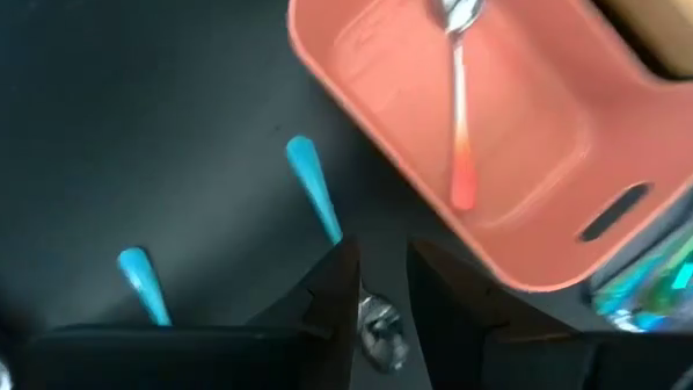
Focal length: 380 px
In this wrist photo, which way must the orange-handled spoon at (x=459, y=100) be shifted sideways to sit at the horizontal centre?
A: left
B: right
A
Is the small silver spoon at (x=377, y=327) at a distance of more than 400 mm from the gripper's fingertips, in a straight line?
A: Yes
B: No
B
Judging by the image, which way, down or up, should the orange-handled spoon at (x=459, y=100) go to reach the small silver spoon at (x=377, y=327)?
A: up
B: down
B
